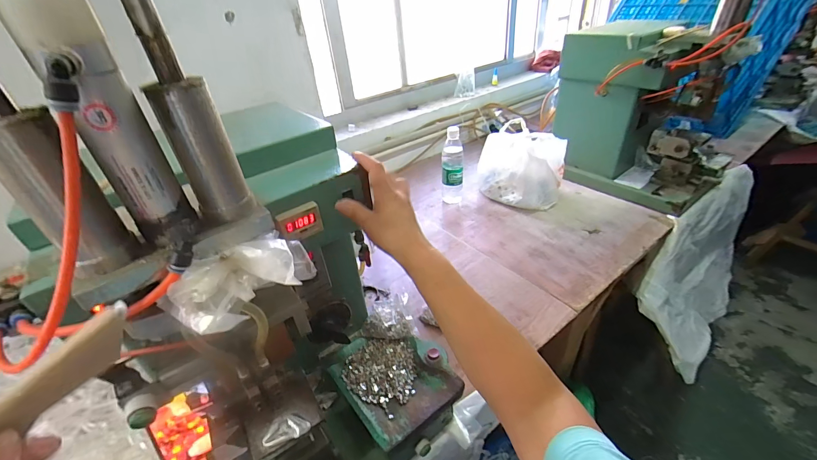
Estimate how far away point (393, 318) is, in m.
0.602
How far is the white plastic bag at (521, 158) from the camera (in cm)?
100.6
